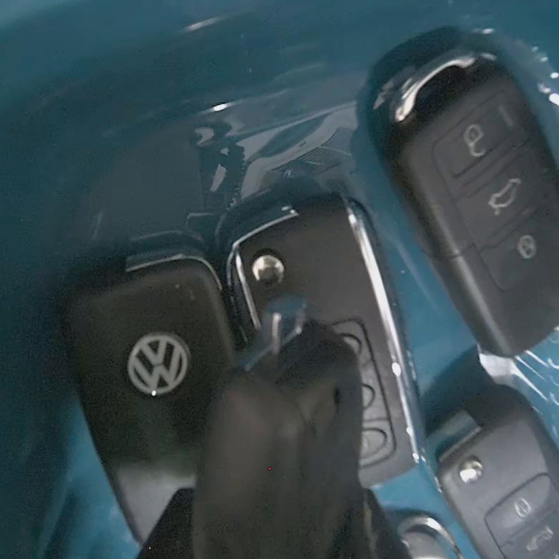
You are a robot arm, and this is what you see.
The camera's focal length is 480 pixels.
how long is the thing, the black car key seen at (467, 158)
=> about 2.6 inches
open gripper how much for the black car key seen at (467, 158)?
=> about 1.3 inches
